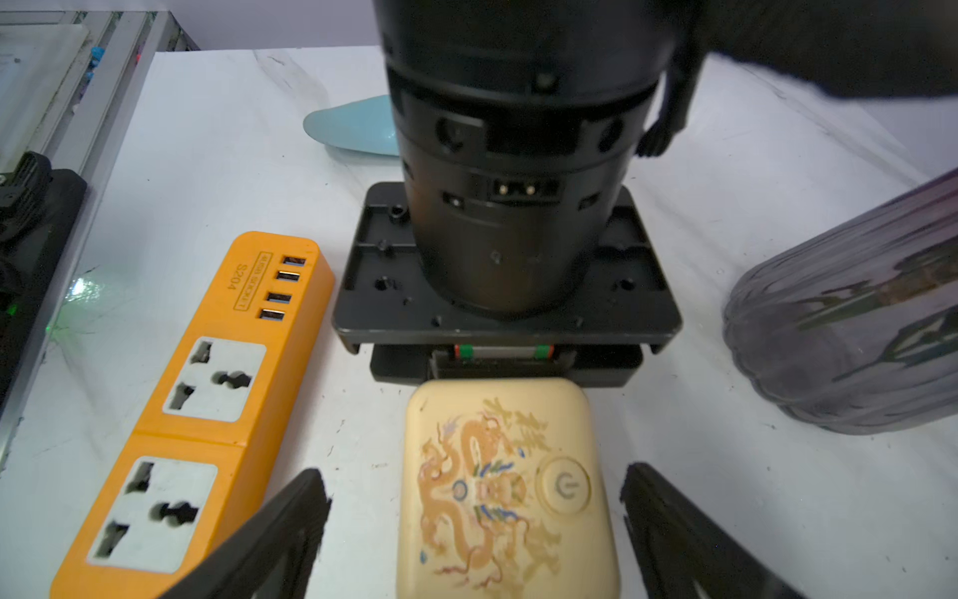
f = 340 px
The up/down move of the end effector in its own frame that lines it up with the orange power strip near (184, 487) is 3.5 cm down.
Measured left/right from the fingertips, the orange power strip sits 11.5 cm left.
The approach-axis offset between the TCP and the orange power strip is 2.3 cm.
